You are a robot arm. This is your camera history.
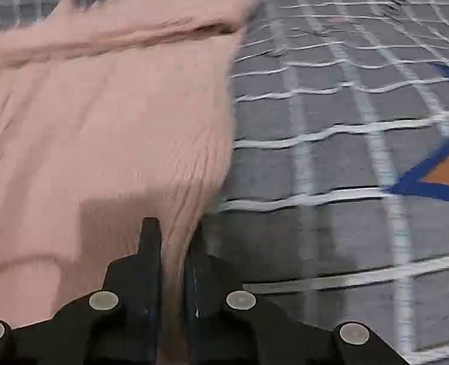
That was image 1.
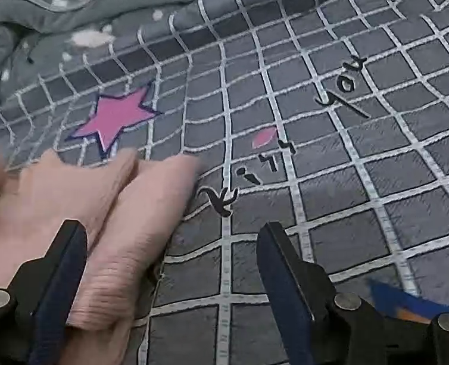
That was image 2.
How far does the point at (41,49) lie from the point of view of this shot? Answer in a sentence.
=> The depth of the point at (41,49) is 46.6 centimeters.
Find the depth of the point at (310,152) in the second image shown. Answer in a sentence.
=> Along the camera's viewing axis, the point at (310,152) in the second image shown is 24.4 centimeters out.
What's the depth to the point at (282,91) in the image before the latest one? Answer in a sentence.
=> From the lens, the point at (282,91) in the image before the latest one is about 21.6 centimeters away.
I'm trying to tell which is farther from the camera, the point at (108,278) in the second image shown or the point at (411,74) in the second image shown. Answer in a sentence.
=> Of the two, the point at (108,278) in the second image shown and the point at (411,74) in the second image shown, the farther is the point at (411,74) in the second image shown.
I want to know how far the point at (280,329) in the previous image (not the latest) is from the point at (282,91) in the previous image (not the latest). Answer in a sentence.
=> Measured point to point, the point at (280,329) in the previous image (not the latest) and the point at (282,91) in the previous image (not the latest) are 16.7 centimeters apart.
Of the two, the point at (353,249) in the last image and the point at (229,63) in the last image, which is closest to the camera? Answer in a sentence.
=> In the depth comparison of the point at (353,249) in the last image and the point at (229,63) in the last image, the closer one is the point at (353,249) in the last image.
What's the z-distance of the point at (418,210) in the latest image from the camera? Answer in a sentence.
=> Judging by eye, the point at (418,210) in the latest image is 17.3 centimeters from the camera.
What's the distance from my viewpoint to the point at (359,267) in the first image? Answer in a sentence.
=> From where the picture was taken, the point at (359,267) in the first image is about 14.7 centimeters away.
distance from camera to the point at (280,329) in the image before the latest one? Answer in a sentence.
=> The camera is separated from the point at (280,329) in the image before the latest one by 7.5 centimeters.
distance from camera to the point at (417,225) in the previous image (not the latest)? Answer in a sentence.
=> The camera sees the point at (417,225) in the previous image (not the latest) at a depth of 15.0 centimeters.
